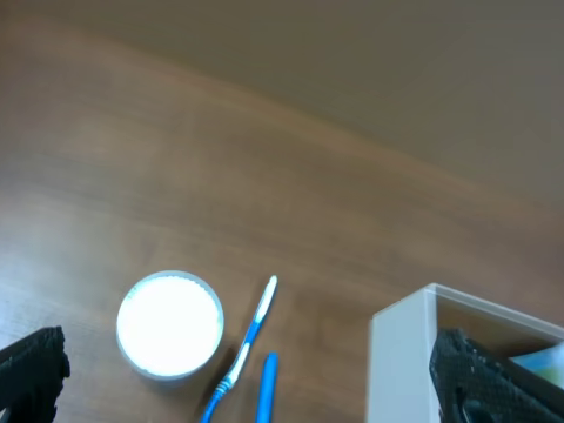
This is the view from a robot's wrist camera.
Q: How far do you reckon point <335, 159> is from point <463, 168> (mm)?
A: About 210 mm.
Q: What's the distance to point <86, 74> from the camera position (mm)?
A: The camera is 490 mm from point <86, 74>.
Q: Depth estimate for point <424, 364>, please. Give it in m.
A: About 0.32 m from the camera.
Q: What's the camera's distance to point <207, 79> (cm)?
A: Somewhere near 55 cm.
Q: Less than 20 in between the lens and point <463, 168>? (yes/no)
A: no
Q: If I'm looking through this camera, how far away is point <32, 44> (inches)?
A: Roughly 19 in from the viewpoint.
